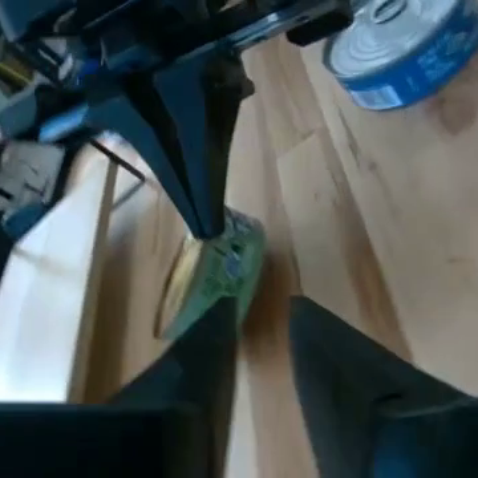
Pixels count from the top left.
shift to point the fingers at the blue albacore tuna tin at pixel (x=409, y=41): Right: 83 millimetres; up: 78 millimetres.
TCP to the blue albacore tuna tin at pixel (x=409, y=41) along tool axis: 148 millimetres.
